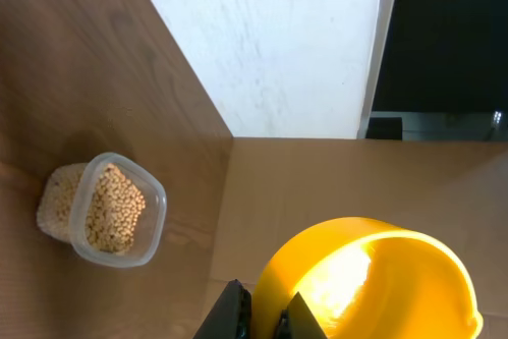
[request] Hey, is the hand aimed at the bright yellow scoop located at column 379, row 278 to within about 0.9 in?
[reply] no
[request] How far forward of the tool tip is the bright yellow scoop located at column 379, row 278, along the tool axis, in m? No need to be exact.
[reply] 0.03 m
